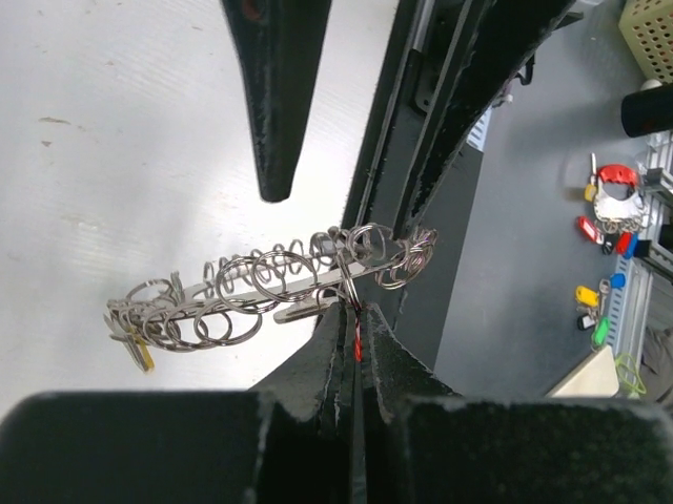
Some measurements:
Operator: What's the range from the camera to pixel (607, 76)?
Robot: 26.2 in
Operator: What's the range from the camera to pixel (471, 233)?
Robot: 20.4 in
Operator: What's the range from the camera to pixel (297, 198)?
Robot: 16.0 in
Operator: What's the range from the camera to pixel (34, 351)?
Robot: 12.3 in
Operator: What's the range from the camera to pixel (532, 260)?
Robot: 22.6 in
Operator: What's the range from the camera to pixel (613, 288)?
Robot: 26.6 in
